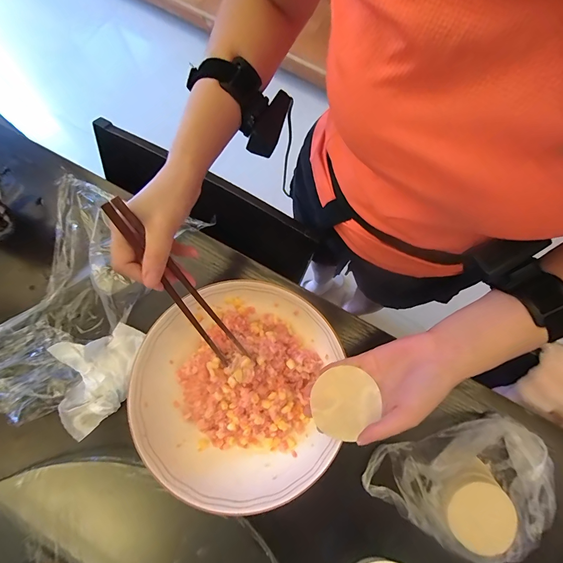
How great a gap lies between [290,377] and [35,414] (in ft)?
1.162

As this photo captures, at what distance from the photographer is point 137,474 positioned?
1.339 feet

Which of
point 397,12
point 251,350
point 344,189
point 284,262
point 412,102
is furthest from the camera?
point 284,262

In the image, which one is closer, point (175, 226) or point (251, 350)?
point (175, 226)

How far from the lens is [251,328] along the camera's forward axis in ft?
1.410

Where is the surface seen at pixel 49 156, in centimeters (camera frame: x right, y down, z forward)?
(-47.9, -25.8, 65.9)

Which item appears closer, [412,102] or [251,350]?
[412,102]

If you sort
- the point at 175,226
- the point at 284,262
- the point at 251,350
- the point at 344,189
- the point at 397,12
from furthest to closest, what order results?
the point at 284,262
the point at 251,350
the point at 344,189
the point at 175,226
the point at 397,12

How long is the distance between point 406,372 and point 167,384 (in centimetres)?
29.8

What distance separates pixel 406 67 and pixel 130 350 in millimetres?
459

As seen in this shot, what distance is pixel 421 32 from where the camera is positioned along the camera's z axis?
0.561 ft

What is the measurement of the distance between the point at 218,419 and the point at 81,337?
9.69 inches

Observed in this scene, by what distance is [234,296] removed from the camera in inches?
17.08

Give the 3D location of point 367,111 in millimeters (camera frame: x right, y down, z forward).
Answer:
(58, -114, 214)

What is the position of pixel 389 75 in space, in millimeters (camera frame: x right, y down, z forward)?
(65, -125, 193)

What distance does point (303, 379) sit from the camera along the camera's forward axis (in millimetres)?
418

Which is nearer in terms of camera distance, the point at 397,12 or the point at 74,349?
the point at 397,12

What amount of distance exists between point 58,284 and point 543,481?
27.12 inches

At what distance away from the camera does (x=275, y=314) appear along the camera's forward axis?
1.445 ft

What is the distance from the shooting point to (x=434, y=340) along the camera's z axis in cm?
29.5

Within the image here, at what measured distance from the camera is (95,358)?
44.6 cm

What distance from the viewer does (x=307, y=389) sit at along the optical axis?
41.7cm

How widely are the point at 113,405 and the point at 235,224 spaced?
402 mm
